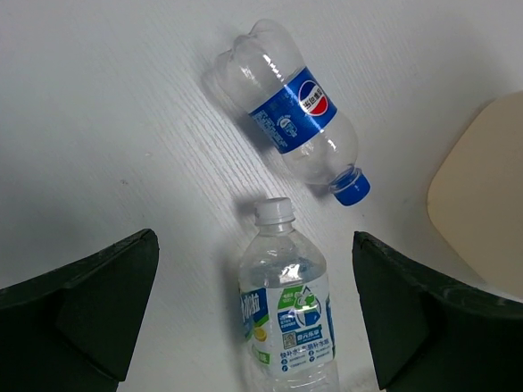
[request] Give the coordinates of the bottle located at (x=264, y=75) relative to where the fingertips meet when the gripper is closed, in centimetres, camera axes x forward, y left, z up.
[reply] [9.8, -0.4, 10.4]
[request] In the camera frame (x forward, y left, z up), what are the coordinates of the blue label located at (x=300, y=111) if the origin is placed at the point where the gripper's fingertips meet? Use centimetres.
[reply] [10.4, -3.0, 8.0]
